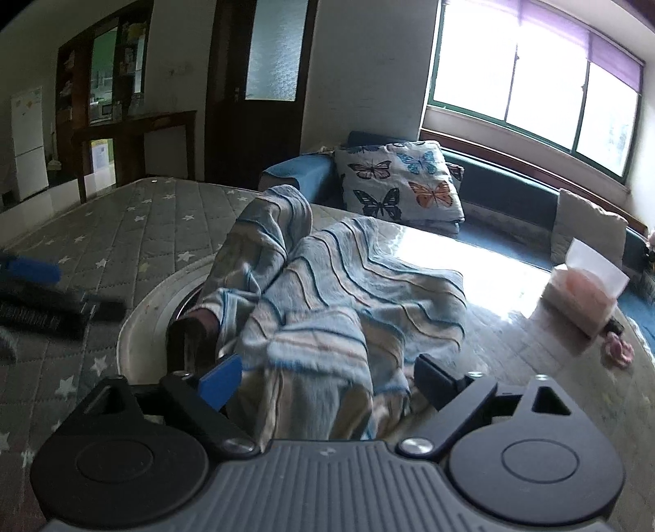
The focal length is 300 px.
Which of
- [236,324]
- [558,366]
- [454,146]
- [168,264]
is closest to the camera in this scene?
[236,324]

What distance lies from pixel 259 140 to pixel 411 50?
1.311m

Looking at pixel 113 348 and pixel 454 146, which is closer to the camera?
pixel 113 348

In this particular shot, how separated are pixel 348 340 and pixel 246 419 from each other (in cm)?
8.9

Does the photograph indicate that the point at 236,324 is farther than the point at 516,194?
No

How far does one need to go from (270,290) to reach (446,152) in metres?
1.781

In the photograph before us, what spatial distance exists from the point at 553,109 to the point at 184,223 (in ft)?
8.973

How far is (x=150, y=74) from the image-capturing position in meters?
1.825

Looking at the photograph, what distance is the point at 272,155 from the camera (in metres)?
2.146

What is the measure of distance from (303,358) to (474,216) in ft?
5.776

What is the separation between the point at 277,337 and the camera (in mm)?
202

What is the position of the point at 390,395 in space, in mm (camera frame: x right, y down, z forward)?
(44, 86, 220)

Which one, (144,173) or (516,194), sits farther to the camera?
(144,173)

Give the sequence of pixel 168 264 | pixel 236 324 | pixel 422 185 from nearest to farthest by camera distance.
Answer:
pixel 236 324 → pixel 168 264 → pixel 422 185

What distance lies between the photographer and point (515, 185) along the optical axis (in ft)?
4.868

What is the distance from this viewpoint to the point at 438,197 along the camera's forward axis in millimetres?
1402

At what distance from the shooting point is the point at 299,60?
6.035 ft

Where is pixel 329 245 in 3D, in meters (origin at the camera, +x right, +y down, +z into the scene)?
(-0.005, -0.044, 0.350)

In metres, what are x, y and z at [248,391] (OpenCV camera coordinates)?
(-0.054, 0.068, 0.177)

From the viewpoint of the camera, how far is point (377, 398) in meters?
0.221

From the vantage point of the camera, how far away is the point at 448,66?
186.2cm

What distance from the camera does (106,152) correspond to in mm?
2848

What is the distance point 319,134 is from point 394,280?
1767mm
